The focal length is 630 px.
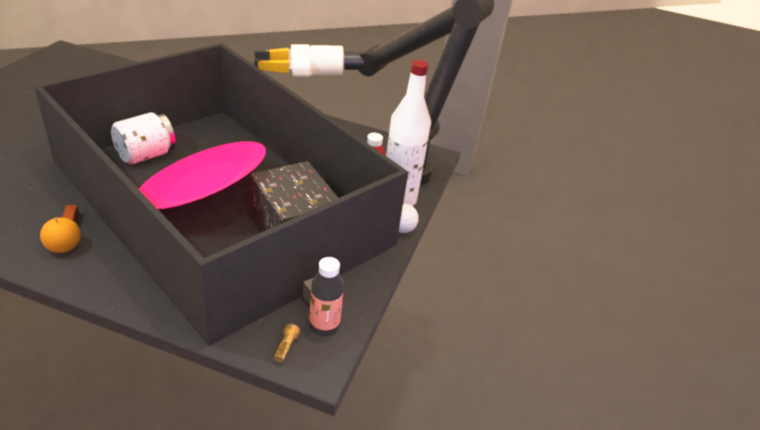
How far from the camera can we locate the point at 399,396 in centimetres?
180.5

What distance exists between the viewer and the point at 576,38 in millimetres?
4142

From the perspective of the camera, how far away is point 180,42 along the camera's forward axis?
3.448 meters

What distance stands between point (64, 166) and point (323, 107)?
1912 mm

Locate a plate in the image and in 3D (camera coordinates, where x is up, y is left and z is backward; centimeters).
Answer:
(202, 174), at (8.1, 35.1, -124.5)

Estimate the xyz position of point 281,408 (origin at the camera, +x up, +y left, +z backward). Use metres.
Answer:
(-0.536, 0.271, -1.732)

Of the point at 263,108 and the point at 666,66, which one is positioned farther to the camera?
the point at 666,66

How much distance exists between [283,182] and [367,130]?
402mm

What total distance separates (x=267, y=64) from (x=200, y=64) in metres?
0.146

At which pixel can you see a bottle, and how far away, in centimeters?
[410, 131], 116.7 centimeters

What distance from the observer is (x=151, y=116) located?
127.9cm

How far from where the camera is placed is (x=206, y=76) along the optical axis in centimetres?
140.9

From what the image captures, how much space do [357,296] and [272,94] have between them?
19.34 inches

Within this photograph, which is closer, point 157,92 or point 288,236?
point 288,236

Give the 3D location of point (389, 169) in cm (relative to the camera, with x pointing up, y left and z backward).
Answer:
(8.0, -1.7, -110.6)

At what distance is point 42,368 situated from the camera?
5.739 feet

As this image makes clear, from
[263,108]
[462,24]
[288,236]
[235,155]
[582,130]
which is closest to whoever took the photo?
[288,236]

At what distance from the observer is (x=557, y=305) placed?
7.098 feet

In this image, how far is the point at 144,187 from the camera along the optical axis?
1.230 metres
